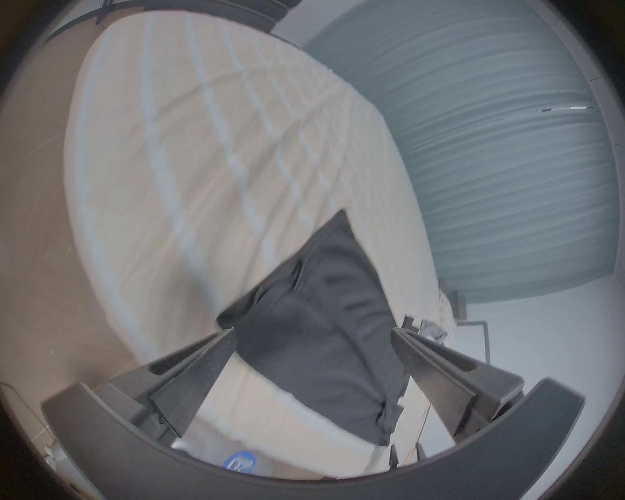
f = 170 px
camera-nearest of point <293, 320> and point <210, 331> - Point <210, 331>
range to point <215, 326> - 13.0 cm
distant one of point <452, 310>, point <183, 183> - Point <452, 310>
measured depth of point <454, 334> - 118.6 cm
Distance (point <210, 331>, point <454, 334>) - 190.6 cm
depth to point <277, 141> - 21.8 cm
